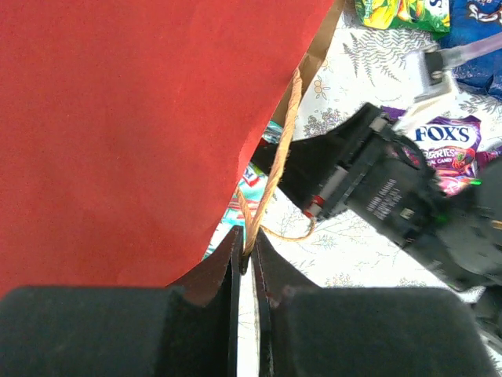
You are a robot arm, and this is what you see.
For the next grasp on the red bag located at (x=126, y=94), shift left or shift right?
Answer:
left
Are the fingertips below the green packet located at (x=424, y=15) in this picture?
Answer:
yes
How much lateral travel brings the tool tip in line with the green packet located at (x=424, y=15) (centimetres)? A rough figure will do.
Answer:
23 cm right
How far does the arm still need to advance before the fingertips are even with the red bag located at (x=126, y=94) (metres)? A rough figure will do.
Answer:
0.05 m
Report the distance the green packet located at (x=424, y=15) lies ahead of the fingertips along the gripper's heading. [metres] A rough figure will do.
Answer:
0.35 m
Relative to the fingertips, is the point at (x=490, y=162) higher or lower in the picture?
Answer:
higher
